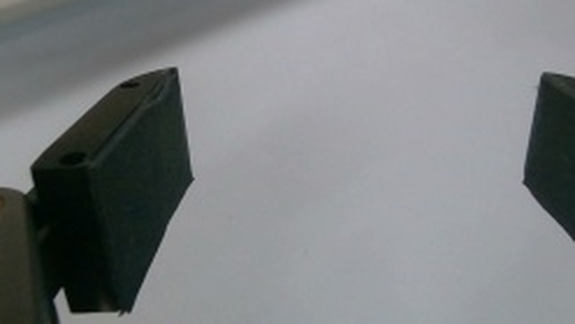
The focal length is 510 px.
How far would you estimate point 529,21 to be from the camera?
0.959 ft

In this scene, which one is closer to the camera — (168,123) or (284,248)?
(168,123)

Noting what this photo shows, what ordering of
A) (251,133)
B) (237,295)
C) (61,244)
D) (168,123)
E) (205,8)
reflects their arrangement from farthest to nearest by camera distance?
(205,8) > (251,133) > (237,295) > (168,123) > (61,244)

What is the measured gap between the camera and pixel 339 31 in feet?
0.87

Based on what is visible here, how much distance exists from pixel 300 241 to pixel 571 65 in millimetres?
198

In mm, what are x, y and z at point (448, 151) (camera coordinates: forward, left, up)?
(243, -79, 5)

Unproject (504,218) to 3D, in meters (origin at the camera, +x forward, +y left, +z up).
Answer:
(0.231, -0.101, -0.027)

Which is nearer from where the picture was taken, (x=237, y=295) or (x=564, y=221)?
(x=564, y=221)

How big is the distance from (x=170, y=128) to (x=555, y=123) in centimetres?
7.7

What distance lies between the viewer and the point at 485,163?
0.799ft

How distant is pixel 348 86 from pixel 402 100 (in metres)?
0.03

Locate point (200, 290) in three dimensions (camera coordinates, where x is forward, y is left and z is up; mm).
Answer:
(198, 32, -48)

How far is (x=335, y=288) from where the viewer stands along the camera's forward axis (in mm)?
206

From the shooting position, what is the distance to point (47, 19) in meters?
0.24

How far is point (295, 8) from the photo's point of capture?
269mm

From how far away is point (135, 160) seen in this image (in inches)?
3.45

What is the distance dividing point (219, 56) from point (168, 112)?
0.495 feet

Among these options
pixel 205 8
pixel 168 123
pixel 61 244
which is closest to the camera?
pixel 61 244

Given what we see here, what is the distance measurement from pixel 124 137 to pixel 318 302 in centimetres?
13.9

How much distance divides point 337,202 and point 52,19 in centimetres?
15.9

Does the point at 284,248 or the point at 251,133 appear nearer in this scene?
the point at 284,248

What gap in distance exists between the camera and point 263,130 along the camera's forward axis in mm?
232

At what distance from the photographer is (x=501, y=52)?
0.28 meters
